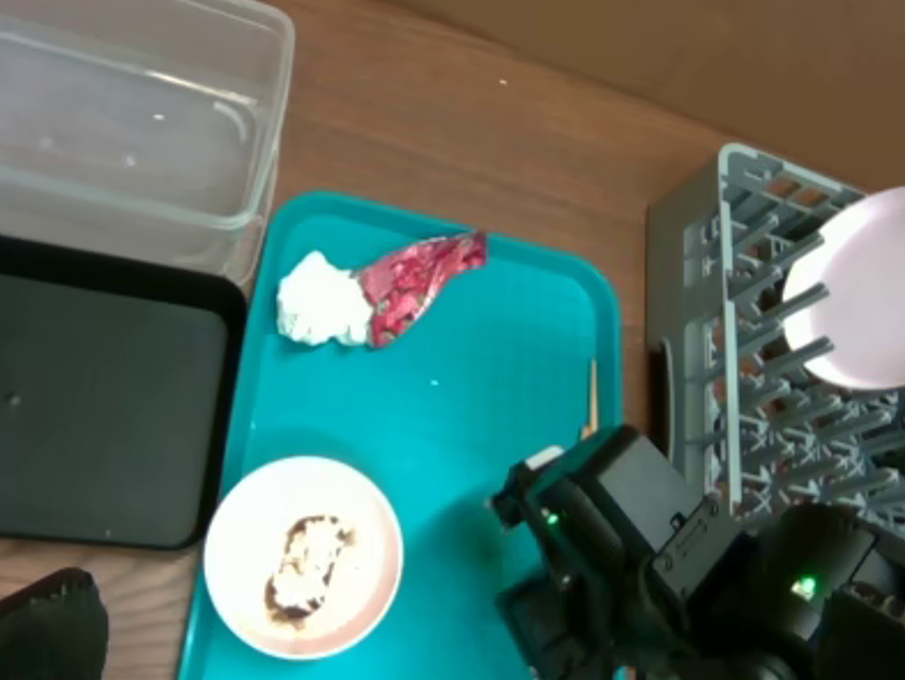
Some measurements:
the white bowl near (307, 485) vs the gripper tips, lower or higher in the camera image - Higher.
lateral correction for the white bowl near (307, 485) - Left.
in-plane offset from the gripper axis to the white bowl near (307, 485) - 4.1in left, then 8.8in down.
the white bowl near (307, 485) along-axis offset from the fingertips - 12.9in.
